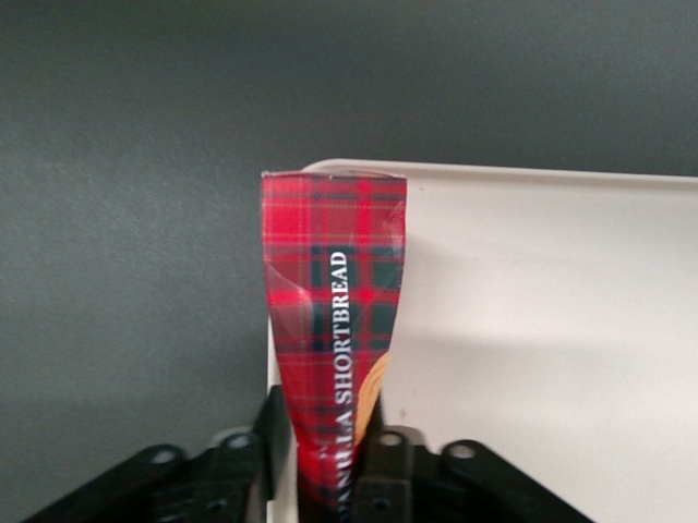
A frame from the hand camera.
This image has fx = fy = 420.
How far is the red cookie box at pixel x=333, y=316 from where the picture was taken? Roughly is fine.
I'd estimate 11 cm.
In this picture, how far from the camera is the tray at pixel x=545, y=327? Roughly is fine.
Somewhere near 22 cm.
depth of the surface at x=661, y=50
Roughly is fine.
24 cm or so.
How far from the camera would you say the surface at x=498, y=131 is? Roughly is fine.
The camera is 23 cm from the surface at x=498, y=131.
Looking at this photo, what's the depth of the surface at x=215, y=274? Roughly is fine.
I'd estimate 21 cm.
How far back from the surface at x=28, y=505 is the surface at x=640, y=328 along the optical axis? Roughly is fine.
3 cm farther.
Distance from camera to the surface at x=196, y=441: does it exceed 10 cm? Return a boolean.
true
